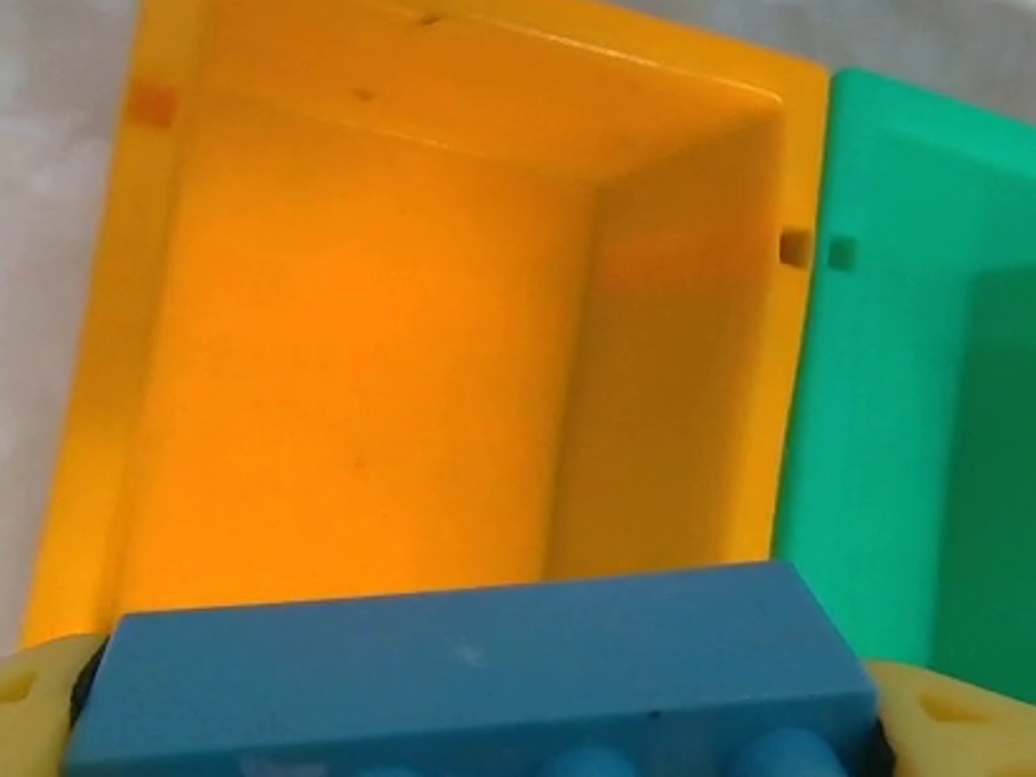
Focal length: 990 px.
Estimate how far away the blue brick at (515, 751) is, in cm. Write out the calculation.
True span ≈ 6.3 cm
Endpoints: (66, 751), (886, 751)
Span in pixels = 886 - 66 = 820 px
Distance = focal length × true span / span in pixels = 990 × 6.3 / 820 = 7.6 cm
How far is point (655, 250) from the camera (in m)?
0.22
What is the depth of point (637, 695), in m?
0.08
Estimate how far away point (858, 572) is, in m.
0.27
